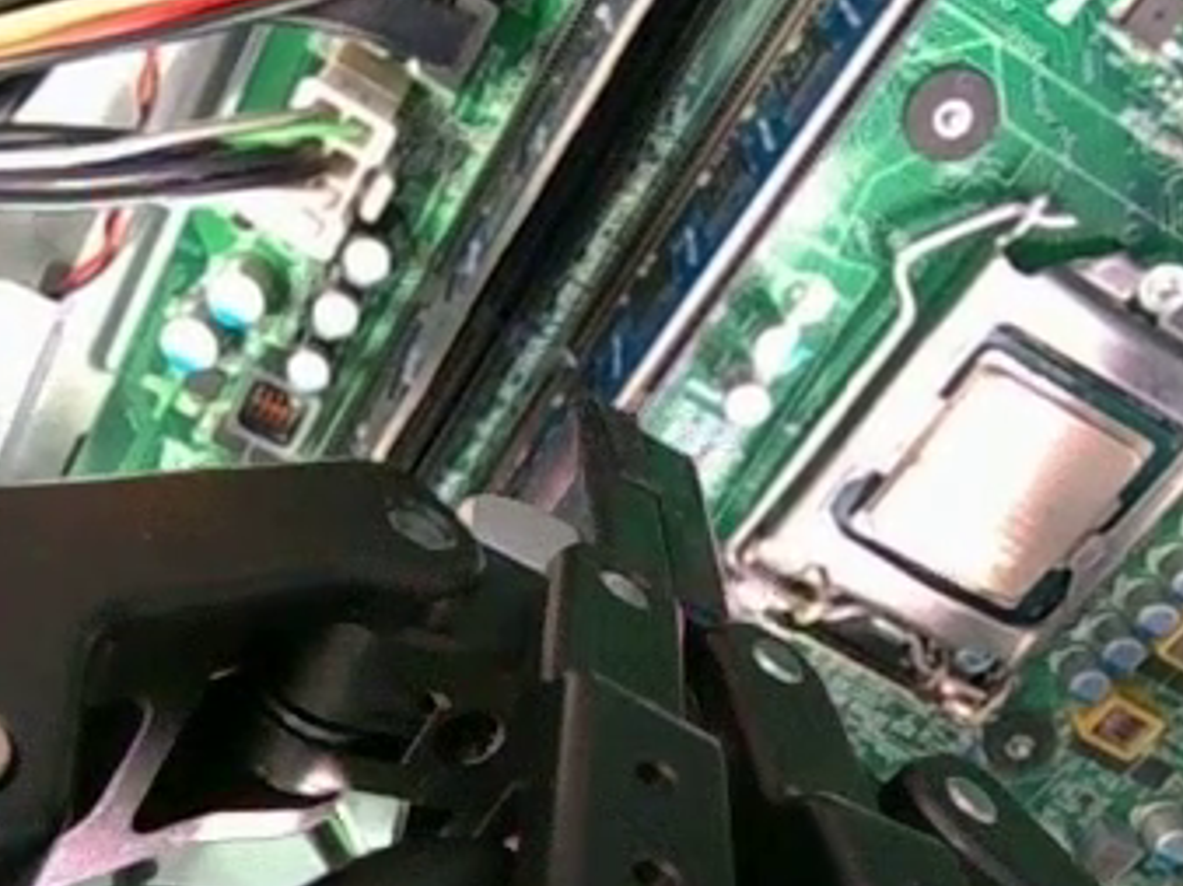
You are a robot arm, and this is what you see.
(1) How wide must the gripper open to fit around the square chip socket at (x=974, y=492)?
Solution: 6.5 centimetres
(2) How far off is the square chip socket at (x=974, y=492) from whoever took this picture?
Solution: 19.9 centimetres
